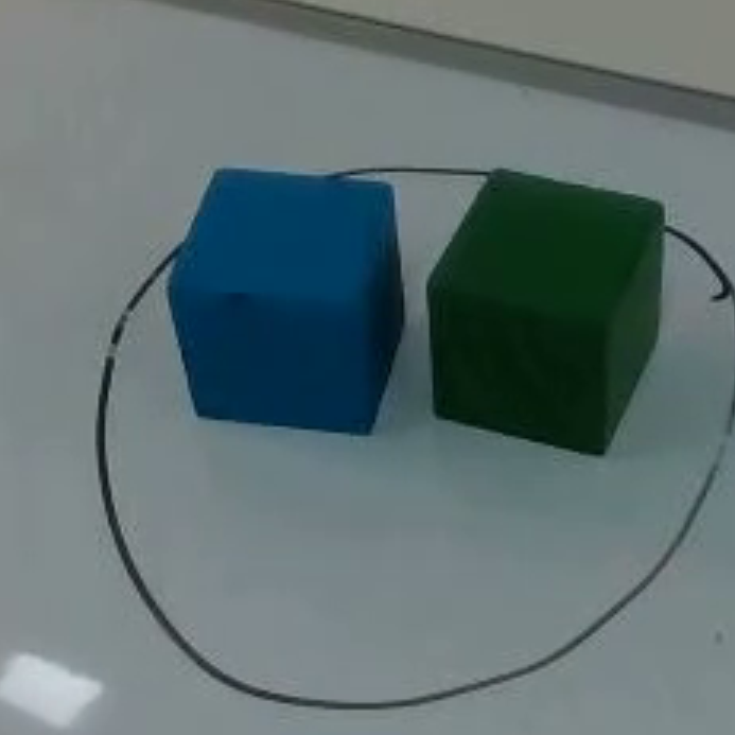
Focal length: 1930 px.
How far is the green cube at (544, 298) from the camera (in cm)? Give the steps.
Actual size ~ 6.7 cm
Edges: (518, 435), (567, 186)
Apparent size = sqrt((567 - 518)**2 + (435 - 186)**2) = 254 px
Distance = focal length * actual size / apparent size = 1930 * 6.7 / 254 = 50.9 cm
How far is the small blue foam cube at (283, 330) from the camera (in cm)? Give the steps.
Actual size ~ 6.7 cm
Edges: (274, 425), (299, 175)
Apparent size = sqrt((299 - 274)**2 + (425 - 175)**2) = 251 px
Distance = focal length * actual size / apparent size = 1930 * 6.7 / 251 = 51.5 cm
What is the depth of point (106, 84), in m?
0.638
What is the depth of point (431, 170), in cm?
60.1
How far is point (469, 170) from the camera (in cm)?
60.0
